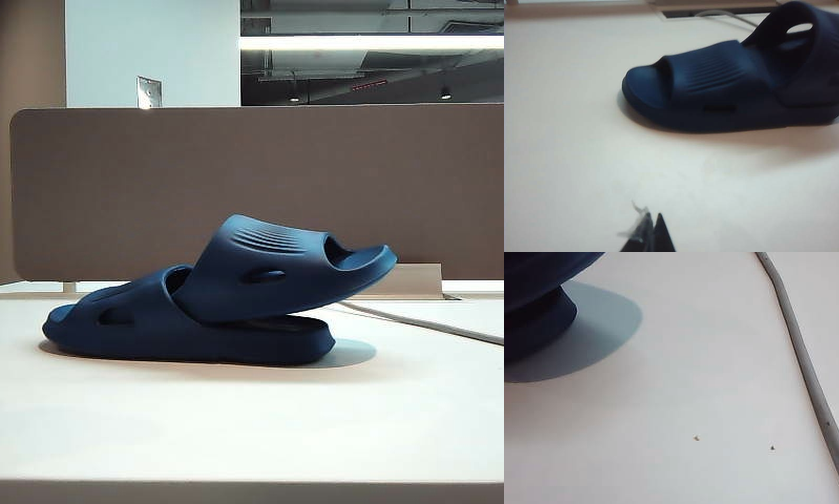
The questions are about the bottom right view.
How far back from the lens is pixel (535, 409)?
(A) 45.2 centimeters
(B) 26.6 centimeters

B

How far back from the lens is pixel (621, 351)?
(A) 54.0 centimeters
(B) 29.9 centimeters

B

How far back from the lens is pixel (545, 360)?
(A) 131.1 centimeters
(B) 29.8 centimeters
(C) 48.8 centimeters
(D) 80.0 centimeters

B

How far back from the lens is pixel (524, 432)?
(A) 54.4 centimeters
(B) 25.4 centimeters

B

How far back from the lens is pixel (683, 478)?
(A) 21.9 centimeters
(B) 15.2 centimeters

A

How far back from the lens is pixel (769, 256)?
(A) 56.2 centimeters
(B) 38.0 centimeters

B

